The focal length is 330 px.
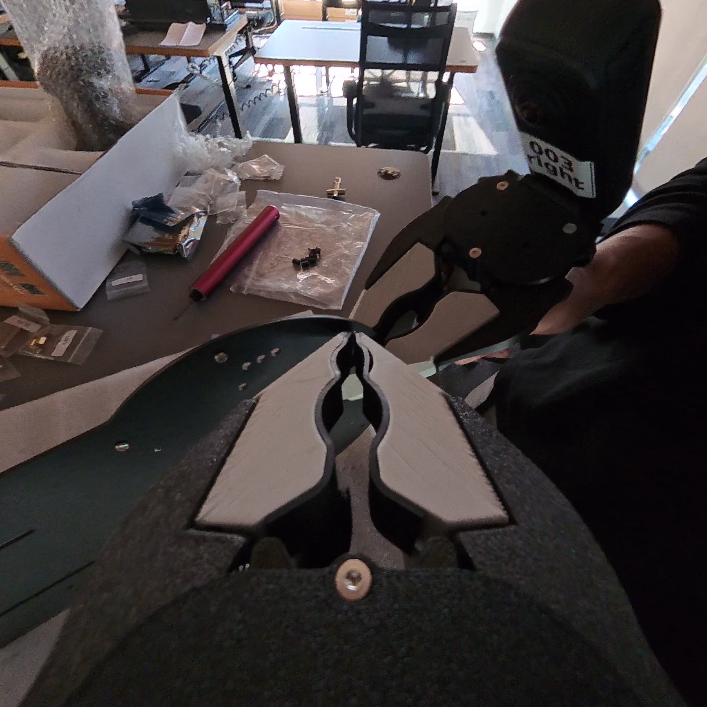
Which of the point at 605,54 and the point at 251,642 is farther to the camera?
the point at 605,54

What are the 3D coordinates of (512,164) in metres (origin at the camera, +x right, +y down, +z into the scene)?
(1.285, -1.511, 2.701)

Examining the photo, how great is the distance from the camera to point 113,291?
0.36 metres

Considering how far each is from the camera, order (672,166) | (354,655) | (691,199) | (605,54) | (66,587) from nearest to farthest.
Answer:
(354,655), (605,54), (66,587), (691,199), (672,166)

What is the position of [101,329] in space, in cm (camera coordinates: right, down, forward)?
(-25.1, -2.3, 33.3)

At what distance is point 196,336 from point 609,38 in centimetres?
33.2

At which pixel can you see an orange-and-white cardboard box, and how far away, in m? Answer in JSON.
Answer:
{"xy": [72, 229], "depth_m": 0.330}

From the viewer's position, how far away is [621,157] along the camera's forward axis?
0.428 ft

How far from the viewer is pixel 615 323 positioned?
287 mm

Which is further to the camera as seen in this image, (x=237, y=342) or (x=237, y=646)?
(x=237, y=342)

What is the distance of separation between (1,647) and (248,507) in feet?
0.87

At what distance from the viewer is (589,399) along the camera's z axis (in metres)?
0.27

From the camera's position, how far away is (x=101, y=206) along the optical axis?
36.1 cm

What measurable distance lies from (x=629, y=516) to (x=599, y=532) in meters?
0.03

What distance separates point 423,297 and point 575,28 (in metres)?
0.11

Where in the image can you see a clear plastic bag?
(318, 246)

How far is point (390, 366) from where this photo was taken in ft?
0.36

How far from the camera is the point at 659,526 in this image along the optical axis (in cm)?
20.2

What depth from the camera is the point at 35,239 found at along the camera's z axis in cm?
29.6
